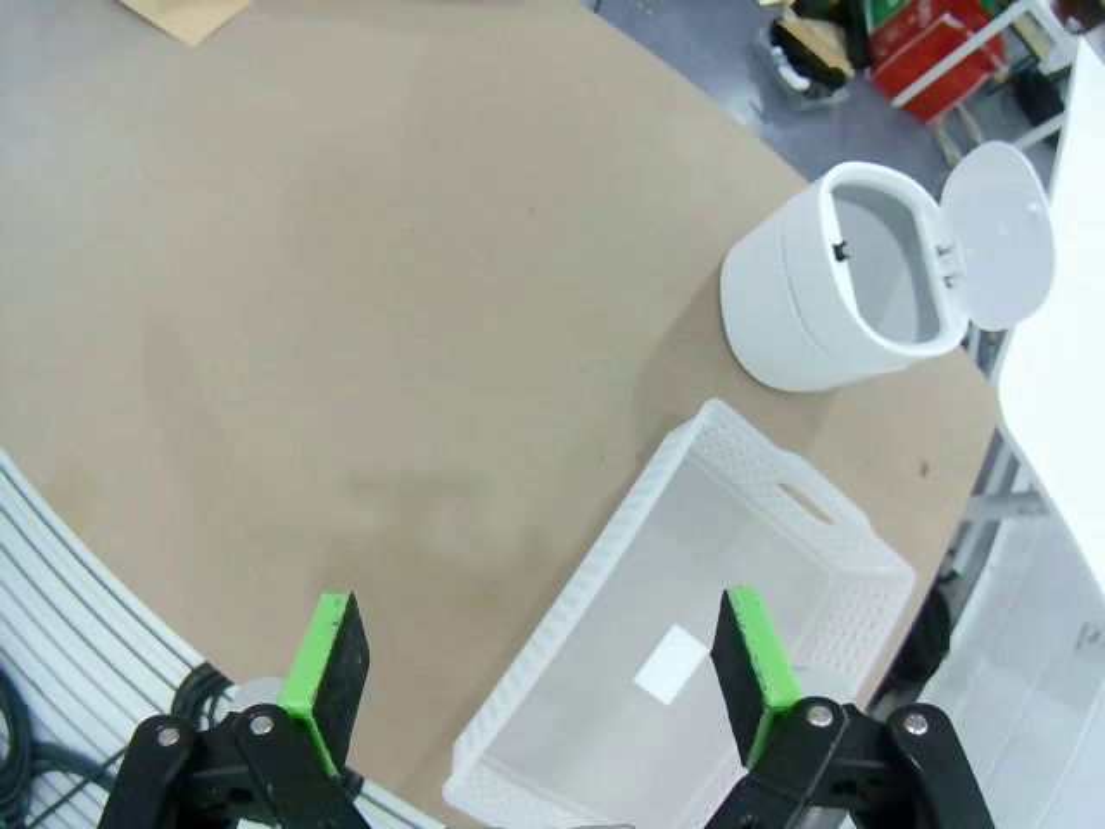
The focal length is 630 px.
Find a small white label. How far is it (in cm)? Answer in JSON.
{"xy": [665, 672], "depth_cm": 42.3}
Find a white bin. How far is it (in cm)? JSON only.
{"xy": [865, 280], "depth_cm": 43.8}
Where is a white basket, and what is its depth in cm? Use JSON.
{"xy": [570, 743], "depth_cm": 40.2}
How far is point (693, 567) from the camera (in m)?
0.437
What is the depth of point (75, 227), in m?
0.358
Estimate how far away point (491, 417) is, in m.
0.417
